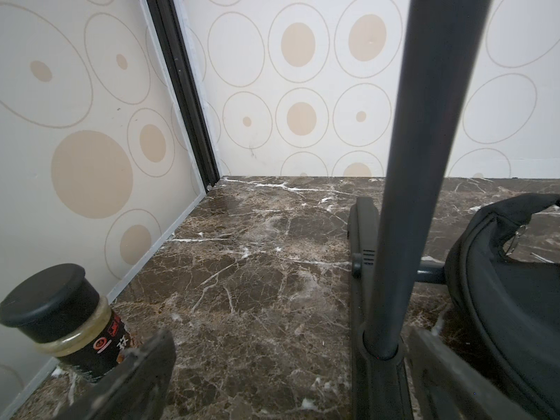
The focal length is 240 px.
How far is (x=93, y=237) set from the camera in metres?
0.31

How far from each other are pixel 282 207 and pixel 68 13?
0.34 metres

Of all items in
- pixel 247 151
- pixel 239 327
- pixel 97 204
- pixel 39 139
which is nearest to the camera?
pixel 239 327

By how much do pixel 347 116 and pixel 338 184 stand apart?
0.12 meters

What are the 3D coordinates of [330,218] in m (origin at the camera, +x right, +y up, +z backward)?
(0.076, -0.011, -0.346)

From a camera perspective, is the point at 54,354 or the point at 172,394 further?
the point at 172,394

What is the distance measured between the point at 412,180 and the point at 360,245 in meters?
0.16

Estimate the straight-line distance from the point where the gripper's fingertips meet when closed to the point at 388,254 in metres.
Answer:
0.06

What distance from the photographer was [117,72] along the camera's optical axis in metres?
0.34

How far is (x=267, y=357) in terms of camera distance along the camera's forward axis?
0.20 meters

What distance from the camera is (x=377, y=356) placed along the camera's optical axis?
0.505 ft

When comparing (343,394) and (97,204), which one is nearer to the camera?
(343,394)

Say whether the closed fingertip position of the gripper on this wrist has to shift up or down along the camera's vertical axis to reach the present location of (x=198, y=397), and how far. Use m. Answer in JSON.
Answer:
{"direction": "down", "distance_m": 0.085}

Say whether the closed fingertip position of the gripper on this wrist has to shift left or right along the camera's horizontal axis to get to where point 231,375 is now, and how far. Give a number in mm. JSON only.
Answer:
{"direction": "left", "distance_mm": 45}

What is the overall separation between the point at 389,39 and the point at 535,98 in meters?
0.25

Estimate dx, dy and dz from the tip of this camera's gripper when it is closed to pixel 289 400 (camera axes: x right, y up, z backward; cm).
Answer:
(0.2, -8.2, -7.9)

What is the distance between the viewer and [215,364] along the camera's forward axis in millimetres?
203

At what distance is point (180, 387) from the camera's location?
192 millimetres

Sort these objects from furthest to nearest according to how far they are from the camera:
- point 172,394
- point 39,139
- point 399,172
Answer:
point 39,139, point 172,394, point 399,172

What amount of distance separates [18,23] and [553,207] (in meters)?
0.66

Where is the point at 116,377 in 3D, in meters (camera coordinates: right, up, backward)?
(-0.047, -0.046, -0.071)

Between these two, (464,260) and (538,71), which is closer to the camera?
(464,260)

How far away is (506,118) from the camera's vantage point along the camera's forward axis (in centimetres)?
37.5

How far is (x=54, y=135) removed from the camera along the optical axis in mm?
270

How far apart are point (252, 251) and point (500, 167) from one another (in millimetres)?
473

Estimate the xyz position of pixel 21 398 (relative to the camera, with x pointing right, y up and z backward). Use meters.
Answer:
(-0.217, -0.148, -0.210)

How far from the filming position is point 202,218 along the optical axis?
1.267 feet
